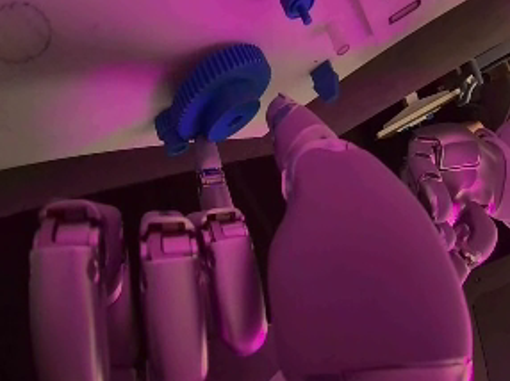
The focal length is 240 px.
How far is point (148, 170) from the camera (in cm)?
23.6
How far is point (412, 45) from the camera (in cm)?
21.9
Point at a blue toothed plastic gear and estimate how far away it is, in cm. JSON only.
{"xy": [220, 98], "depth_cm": 12.0}
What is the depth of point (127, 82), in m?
0.101
